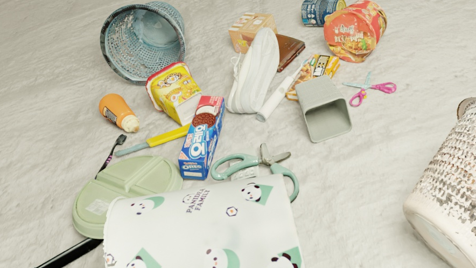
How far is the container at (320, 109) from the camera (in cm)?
103.7
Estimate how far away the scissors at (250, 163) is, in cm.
94.3
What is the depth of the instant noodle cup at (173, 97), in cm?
118.8
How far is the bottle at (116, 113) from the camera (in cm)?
122.3
